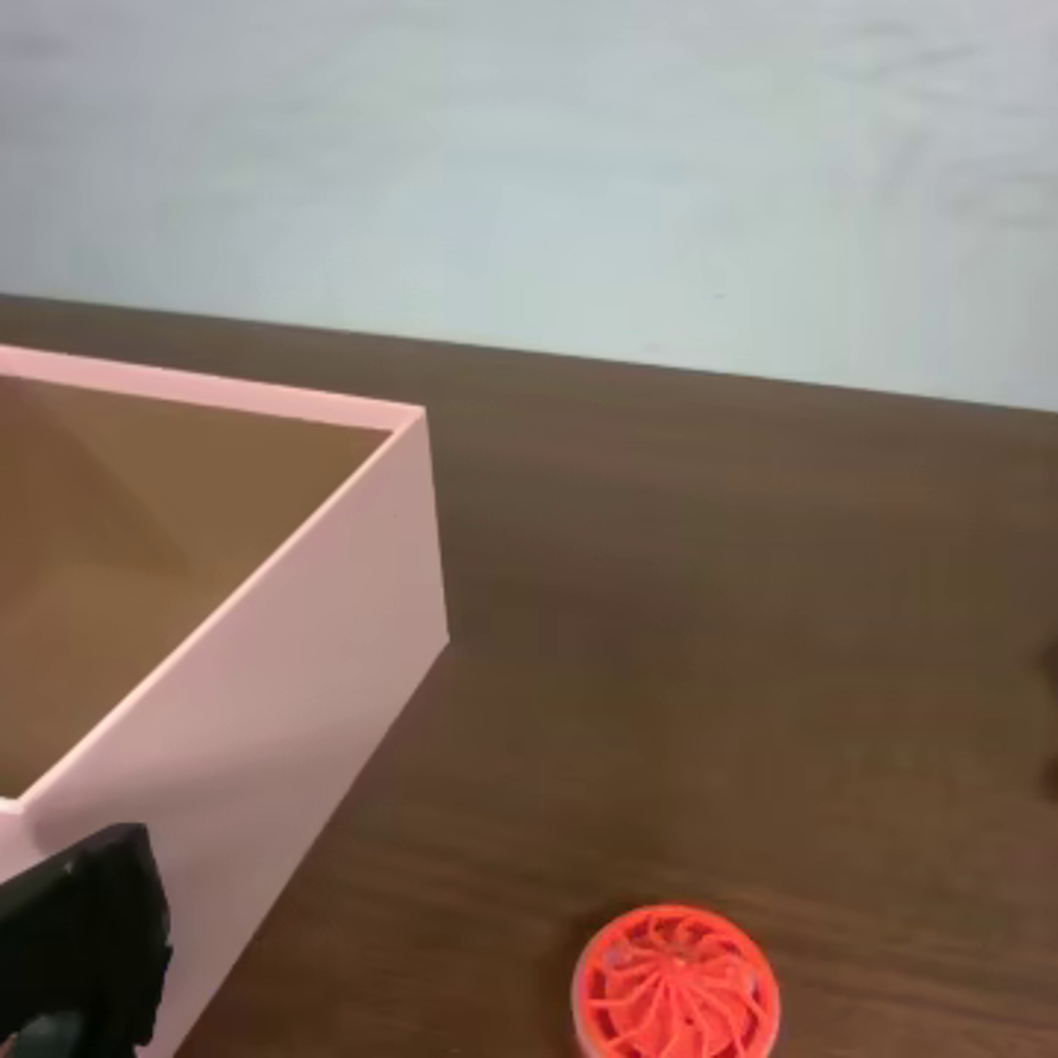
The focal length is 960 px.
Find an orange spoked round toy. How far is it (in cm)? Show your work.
Pixel: (674, 980)
Opposite edges: (574, 981), (774, 981)
Apparent size = 774 - 574 = 200 px
Actual size ~ 5.1 cm
Depth = focal length * actual size / apparent size = 960 * 5.1 / 200 = 24.5 cm
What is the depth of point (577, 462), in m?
0.519
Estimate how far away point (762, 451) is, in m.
0.536
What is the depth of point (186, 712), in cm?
22.4
